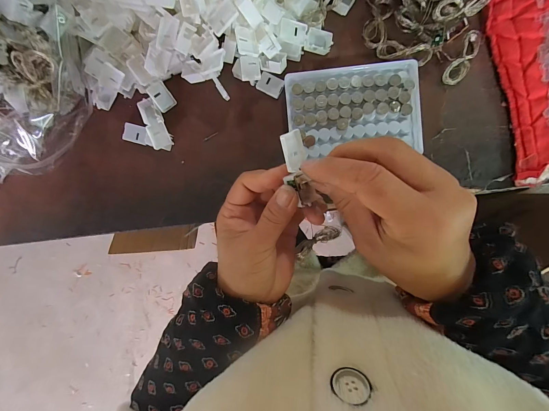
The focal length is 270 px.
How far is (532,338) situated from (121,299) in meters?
1.260

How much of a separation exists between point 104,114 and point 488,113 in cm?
40.8

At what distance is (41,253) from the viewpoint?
1.053m

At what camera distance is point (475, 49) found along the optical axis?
10.62 inches

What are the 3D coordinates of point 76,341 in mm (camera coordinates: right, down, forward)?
(-800, 550, 1079)

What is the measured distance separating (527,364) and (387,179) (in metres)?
0.169

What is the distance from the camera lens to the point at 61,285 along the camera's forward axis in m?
1.065

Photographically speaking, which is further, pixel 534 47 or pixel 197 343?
pixel 534 47

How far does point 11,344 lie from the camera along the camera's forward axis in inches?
42.91

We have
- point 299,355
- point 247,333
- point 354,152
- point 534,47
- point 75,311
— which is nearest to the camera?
point 354,152

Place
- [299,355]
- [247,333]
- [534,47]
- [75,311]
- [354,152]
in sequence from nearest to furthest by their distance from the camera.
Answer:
[354,152], [299,355], [247,333], [534,47], [75,311]

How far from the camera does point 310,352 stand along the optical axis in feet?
0.633

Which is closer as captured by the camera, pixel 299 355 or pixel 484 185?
pixel 299 355

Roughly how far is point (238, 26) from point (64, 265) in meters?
1.204

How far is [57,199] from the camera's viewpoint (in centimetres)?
30.3

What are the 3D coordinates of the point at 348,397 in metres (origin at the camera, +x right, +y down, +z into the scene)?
(0.044, 0.115, 0.159)

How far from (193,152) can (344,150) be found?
186 millimetres

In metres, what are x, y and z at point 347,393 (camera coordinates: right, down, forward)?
(0.045, 0.114, 0.162)

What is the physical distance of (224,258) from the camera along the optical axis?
0.220m

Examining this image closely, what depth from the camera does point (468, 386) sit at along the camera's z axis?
5.89 inches

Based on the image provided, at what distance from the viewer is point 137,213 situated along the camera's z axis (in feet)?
0.983

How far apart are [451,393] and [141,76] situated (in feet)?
1.152

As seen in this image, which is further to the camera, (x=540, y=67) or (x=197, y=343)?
(x=540, y=67)
